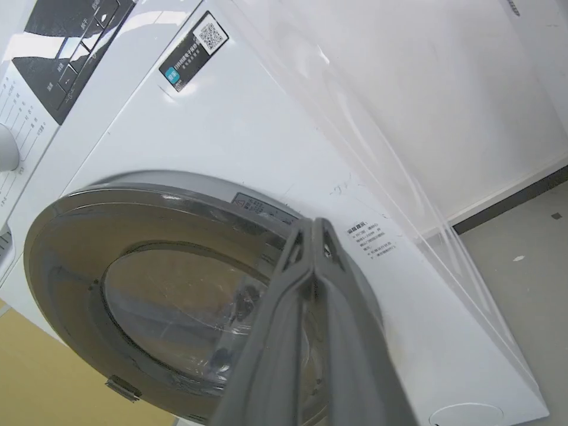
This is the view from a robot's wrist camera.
The depth at the spot at x=229, y=202 is 27.2 cm.
When the spot at x=44, y=177 and the spot at x=117, y=51 are compared by camera distance, the farther is the spot at x=44, y=177.
The spot at x=513, y=161 sits 68.9 cm from the camera.
